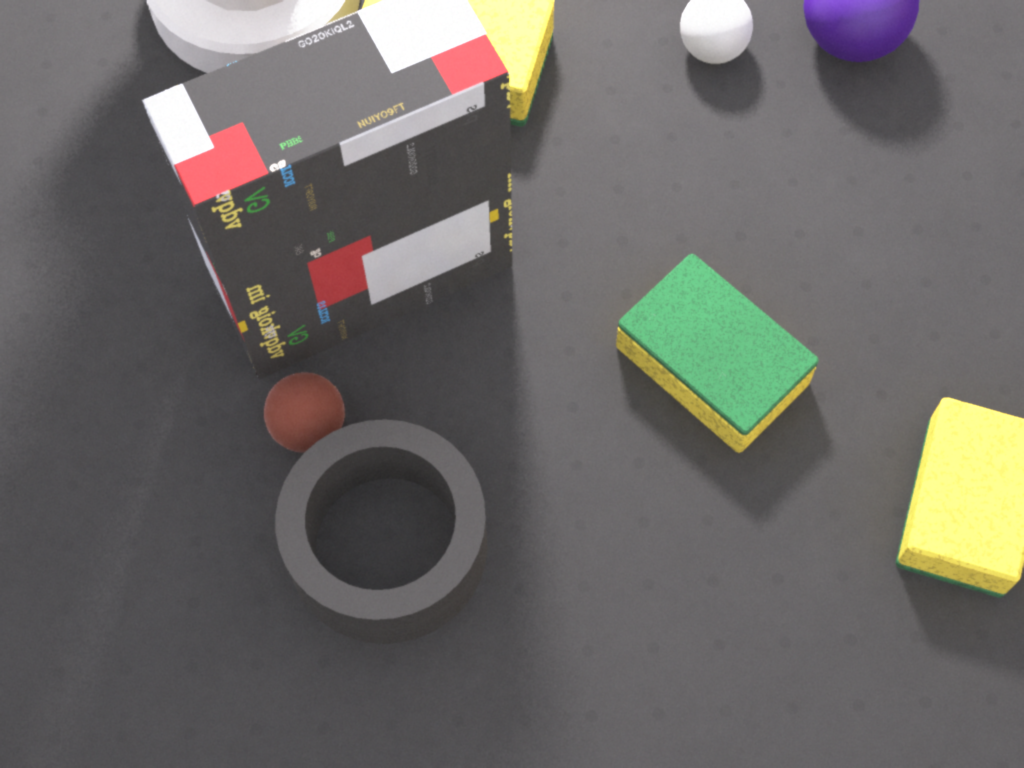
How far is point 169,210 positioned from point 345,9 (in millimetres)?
160

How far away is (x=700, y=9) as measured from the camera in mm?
945

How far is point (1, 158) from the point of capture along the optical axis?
95.4 cm

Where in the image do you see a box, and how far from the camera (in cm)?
(345, 174), 75.4 cm

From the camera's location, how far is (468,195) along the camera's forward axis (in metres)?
0.827

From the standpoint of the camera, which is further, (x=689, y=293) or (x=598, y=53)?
(x=598, y=53)

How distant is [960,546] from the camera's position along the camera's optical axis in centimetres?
82.2

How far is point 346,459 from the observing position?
83.2 centimetres

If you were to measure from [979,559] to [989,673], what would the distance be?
6.1 cm

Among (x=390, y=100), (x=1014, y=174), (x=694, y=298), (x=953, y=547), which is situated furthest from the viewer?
(x=1014, y=174)

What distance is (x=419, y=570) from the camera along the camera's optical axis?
852mm

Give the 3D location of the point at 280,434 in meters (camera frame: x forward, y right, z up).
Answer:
(0.850, -0.122, -0.027)

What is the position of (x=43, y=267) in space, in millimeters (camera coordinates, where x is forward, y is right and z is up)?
(925, -268, 67)

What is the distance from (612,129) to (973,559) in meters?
0.327

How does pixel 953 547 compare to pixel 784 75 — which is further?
pixel 784 75

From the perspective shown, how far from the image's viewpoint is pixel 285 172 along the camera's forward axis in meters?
0.729

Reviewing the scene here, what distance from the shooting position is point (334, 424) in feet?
2.802
